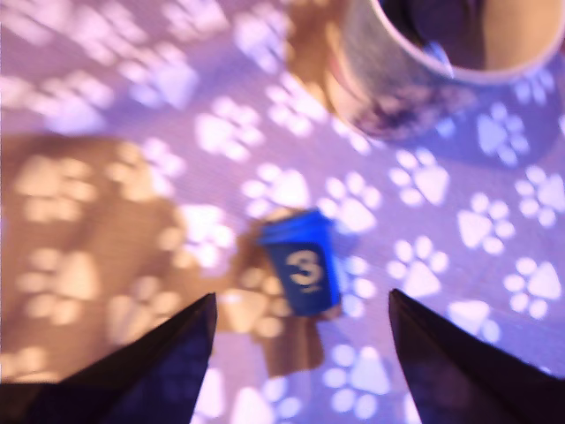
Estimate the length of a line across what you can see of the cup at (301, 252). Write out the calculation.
Physical size ≈ 4.3 cm
Edge pixels: (290, 217), (320, 311)
Size in pixels = √((320 - 290)² + (311 - 217)²) = 99 px
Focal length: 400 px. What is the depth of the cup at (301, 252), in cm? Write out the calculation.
Distance = focal length × physical size / size in pixels = 400 × 4.3 / 99 = 17.4 cm
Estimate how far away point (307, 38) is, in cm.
22.1
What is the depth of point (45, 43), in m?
0.20
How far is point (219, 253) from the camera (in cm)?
19.4
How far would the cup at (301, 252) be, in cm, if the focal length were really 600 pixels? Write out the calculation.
Distance = focal length × physical size / size in pixels = 600 × 4.3 / 99 = 26.1 cm
